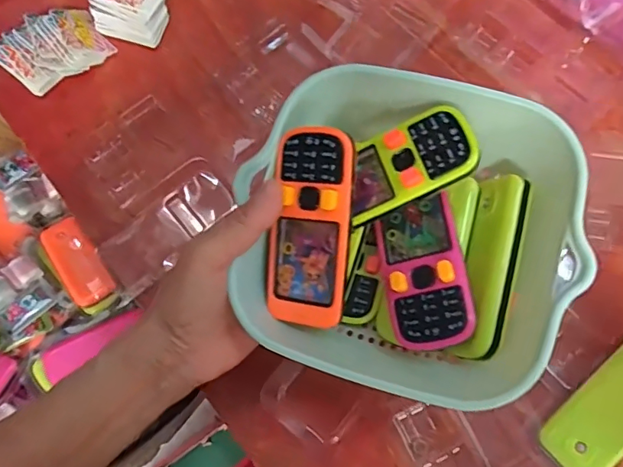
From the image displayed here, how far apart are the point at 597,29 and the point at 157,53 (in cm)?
35.2

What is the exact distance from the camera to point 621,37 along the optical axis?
0.39 m

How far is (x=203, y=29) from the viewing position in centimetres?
41.0

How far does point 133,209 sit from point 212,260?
0.15 metres

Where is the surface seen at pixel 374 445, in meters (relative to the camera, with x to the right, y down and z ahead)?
(0.041, 0.137, 0.329)

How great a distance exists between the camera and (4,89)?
1.297 feet

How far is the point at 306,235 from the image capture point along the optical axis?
0.27 metres

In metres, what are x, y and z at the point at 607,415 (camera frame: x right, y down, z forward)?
(0.185, 0.114, 0.317)

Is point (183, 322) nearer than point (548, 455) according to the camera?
Yes

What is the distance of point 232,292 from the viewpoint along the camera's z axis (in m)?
0.26

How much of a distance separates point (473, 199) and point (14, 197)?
48.7cm

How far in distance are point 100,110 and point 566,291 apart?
0.34 m

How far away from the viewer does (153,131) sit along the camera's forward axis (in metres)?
0.39

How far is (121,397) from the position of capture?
0.26 m

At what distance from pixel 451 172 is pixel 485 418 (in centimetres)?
16.9

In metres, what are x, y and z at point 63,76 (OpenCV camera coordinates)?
(-0.194, -0.122, 0.391)

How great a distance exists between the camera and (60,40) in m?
0.39

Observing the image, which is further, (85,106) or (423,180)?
(85,106)

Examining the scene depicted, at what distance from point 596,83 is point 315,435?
0.34 meters

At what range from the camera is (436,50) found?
40.5cm

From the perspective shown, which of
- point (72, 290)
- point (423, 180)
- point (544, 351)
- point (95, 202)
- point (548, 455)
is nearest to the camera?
point (544, 351)

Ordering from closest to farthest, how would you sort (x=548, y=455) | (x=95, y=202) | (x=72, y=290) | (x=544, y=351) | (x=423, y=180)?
1. (x=544, y=351)
2. (x=423, y=180)
3. (x=548, y=455)
4. (x=95, y=202)
5. (x=72, y=290)

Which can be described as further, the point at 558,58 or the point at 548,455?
the point at 558,58
